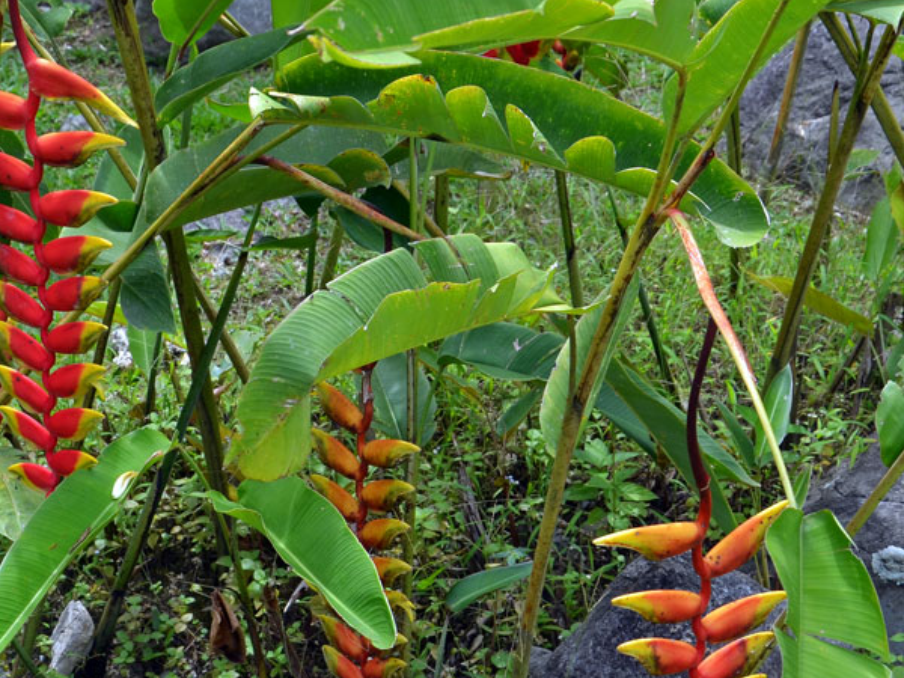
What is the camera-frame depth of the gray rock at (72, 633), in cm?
181.4
